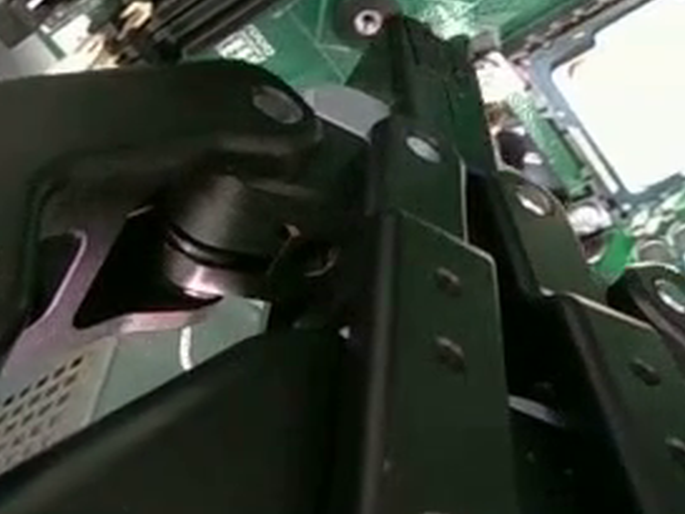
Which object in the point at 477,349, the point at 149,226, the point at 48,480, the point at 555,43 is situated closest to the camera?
the point at 48,480

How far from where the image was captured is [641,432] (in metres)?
0.088

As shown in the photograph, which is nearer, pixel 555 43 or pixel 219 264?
pixel 219 264

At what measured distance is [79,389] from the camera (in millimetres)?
164

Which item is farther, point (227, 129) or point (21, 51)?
point (21, 51)

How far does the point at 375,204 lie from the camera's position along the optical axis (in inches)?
4.21

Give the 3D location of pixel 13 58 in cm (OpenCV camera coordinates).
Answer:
(-6.2, -3.7, 18.3)

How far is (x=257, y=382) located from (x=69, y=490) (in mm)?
20

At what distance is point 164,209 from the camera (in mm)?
110

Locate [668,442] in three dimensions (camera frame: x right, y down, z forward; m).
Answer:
(0.029, 0.016, 0.089)

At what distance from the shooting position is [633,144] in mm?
173

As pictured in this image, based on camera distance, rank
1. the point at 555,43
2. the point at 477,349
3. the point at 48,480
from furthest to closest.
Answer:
the point at 555,43 → the point at 477,349 → the point at 48,480

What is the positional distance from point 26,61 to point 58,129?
0.326 ft

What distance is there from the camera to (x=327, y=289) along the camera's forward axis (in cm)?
10.5

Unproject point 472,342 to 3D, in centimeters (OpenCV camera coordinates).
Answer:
(1.1, 0.7, 8.9)

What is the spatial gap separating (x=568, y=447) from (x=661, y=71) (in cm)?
9.3

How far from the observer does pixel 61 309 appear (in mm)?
100

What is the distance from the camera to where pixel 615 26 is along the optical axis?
161mm

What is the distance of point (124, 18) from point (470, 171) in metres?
0.068

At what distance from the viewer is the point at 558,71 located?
0.545ft

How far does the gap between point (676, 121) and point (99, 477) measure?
0.434 feet
